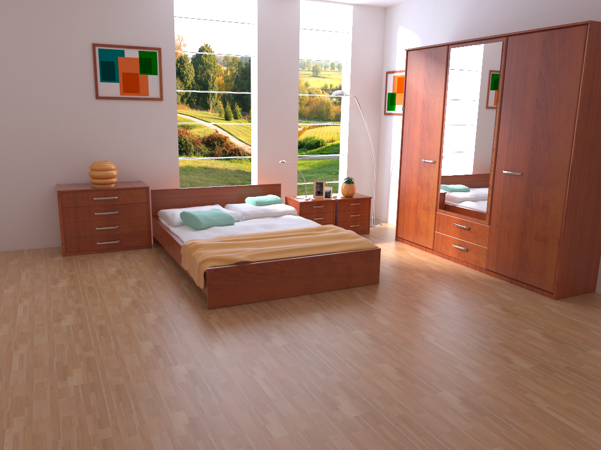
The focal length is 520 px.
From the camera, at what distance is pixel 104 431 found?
2.24 meters

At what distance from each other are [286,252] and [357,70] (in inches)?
127

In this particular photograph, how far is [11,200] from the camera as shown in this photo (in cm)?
491

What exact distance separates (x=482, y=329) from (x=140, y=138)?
3.76 m

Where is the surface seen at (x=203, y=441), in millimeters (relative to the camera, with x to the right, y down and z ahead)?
(-404, 908, 2180)

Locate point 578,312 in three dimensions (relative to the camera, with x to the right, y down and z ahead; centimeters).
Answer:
(197, 62, 368)

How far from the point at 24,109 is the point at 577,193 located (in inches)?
187

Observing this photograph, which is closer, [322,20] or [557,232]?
[557,232]

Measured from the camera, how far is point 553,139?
151 inches

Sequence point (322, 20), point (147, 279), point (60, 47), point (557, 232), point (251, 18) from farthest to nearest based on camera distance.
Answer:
point (322, 20)
point (251, 18)
point (60, 47)
point (147, 279)
point (557, 232)

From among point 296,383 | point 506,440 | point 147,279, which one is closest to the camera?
point 506,440

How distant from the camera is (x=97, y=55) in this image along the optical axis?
16.3ft

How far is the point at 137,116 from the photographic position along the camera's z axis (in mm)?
5257

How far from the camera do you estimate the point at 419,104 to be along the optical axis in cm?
514

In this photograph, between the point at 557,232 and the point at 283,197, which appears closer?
the point at 557,232

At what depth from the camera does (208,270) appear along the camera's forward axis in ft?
11.7

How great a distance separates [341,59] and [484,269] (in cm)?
461

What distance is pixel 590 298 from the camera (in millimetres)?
3970

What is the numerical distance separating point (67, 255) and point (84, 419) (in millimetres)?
2863

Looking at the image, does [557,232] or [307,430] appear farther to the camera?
[557,232]

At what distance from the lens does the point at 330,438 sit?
7.27 feet

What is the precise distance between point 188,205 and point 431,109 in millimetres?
2624

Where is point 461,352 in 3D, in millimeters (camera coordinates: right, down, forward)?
(940, 745, 3036)
